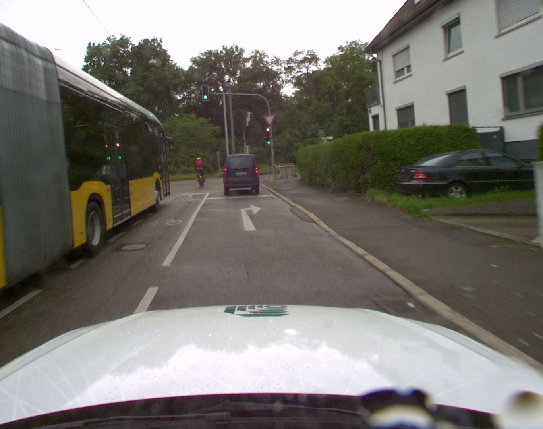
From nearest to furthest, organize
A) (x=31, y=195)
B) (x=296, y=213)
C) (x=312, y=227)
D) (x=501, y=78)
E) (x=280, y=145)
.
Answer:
(x=31, y=195)
(x=312, y=227)
(x=296, y=213)
(x=501, y=78)
(x=280, y=145)

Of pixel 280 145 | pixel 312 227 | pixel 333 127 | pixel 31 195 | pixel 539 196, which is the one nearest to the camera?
pixel 31 195

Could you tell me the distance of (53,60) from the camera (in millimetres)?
5416

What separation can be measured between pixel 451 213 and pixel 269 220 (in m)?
4.35

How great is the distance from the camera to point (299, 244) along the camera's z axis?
716cm

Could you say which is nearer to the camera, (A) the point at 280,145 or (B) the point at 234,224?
(B) the point at 234,224

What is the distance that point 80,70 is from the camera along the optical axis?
653cm

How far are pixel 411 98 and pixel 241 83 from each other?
35251 millimetres

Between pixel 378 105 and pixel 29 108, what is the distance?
2030 centimetres

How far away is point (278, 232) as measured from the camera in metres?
8.19

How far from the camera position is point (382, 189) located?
41.6 ft

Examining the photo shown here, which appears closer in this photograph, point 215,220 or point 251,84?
point 215,220

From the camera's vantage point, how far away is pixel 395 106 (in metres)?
20.1

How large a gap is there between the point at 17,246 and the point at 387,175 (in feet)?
34.8

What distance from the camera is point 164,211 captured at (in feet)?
39.9

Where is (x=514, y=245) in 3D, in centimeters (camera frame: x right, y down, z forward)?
(370, 43, 623)

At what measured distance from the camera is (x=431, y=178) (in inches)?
399

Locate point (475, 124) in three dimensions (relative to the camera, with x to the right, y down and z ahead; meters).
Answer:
(7.70, -3.42, 14.70)

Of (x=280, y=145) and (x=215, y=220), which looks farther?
(x=280, y=145)

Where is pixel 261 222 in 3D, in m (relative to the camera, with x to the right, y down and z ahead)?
(-0.26, 0.16, 9.45)

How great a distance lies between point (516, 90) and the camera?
12.8 metres

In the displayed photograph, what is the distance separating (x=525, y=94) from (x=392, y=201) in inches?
241

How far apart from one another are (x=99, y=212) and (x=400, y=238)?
552 cm
